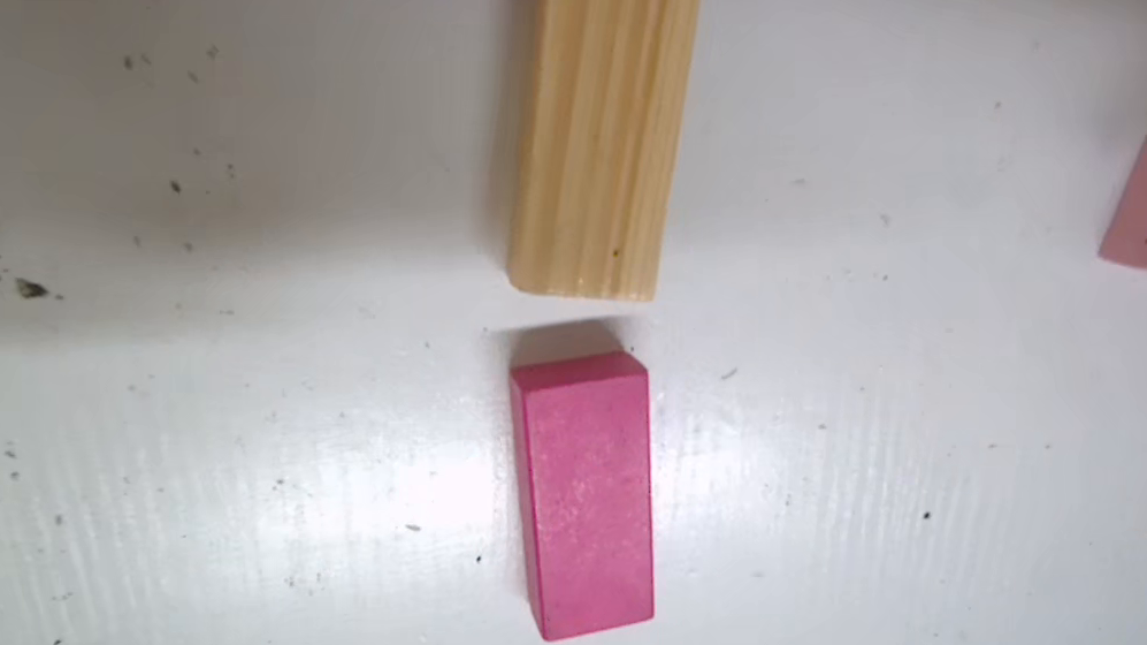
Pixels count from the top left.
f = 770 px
Q1. which one closer to camera, the wood block @ (618,9) or the pink block @ (587,399)?
A1. the wood block

Q2. The pink block @ (587,399): how long? In centimeters, please.
A2. around 6.1 cm

Q3. 4 cm wide hole, the pink block @ (587,399) pass or not
True or false?
A3. true

